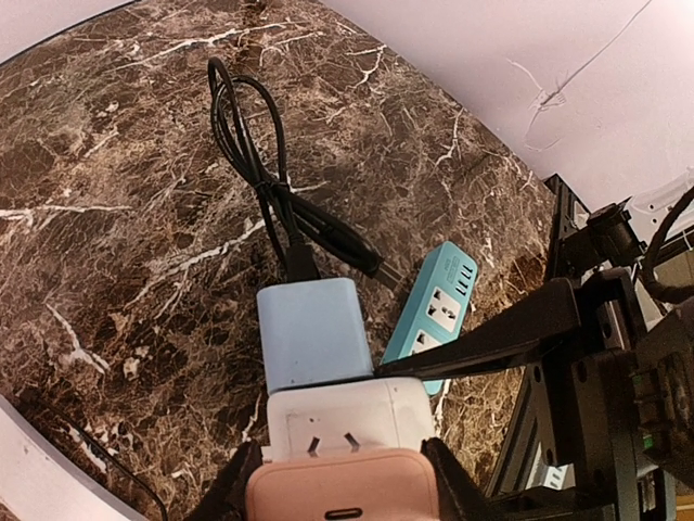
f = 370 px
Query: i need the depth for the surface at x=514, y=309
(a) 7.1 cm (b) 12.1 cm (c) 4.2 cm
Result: b
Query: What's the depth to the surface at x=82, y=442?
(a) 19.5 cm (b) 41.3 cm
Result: a
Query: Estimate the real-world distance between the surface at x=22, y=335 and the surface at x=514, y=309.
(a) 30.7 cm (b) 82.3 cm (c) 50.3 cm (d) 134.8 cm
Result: a
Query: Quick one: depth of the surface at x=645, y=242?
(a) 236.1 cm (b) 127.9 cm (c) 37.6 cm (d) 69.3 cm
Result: c
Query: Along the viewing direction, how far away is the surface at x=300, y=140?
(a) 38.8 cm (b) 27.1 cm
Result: a
